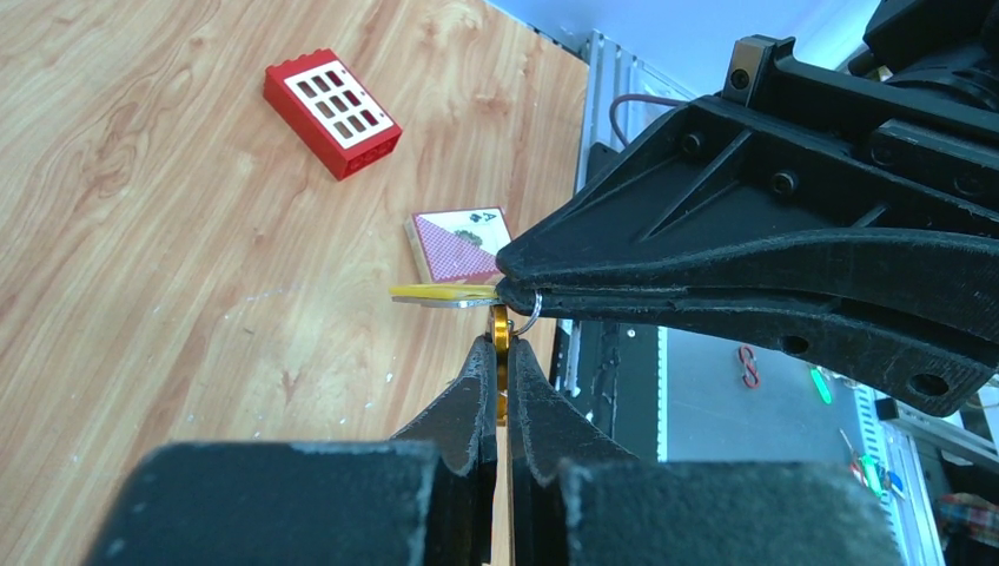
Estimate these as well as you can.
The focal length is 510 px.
longest side of the red block @ (321, 99): 102 mm
the red block @ (321, 99) width: 68 mm
distance from camera to the red block @ (321, 99): 410 mm
